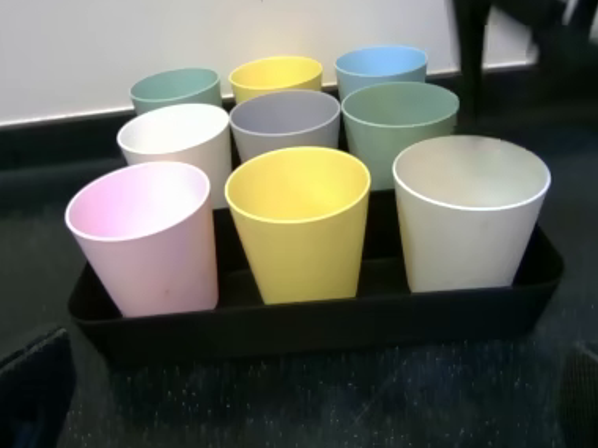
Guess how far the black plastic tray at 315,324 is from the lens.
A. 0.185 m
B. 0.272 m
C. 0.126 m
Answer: B
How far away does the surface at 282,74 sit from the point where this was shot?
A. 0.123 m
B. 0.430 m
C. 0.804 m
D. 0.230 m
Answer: B
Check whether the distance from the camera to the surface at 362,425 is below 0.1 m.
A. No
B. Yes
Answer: A
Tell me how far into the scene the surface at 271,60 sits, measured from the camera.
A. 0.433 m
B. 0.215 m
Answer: A
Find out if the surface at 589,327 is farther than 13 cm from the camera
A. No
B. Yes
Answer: B
